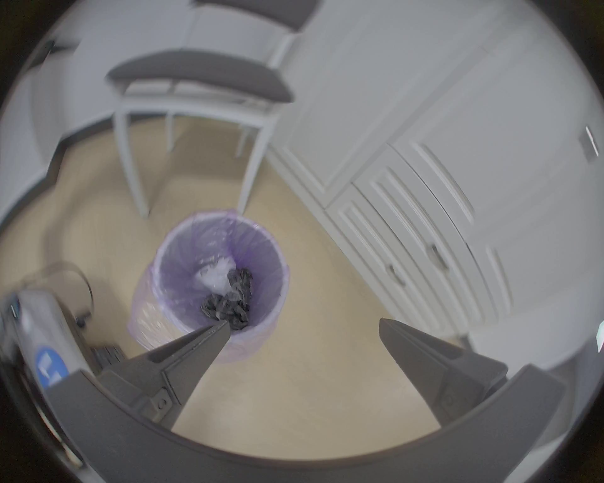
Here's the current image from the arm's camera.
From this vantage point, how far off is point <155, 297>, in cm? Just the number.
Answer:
19
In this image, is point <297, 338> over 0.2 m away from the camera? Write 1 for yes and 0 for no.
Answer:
1
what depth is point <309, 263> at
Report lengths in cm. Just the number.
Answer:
63
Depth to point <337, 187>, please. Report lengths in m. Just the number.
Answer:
0.61
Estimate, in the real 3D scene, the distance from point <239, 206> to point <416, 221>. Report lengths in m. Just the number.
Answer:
0.59
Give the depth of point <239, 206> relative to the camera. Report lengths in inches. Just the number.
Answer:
21
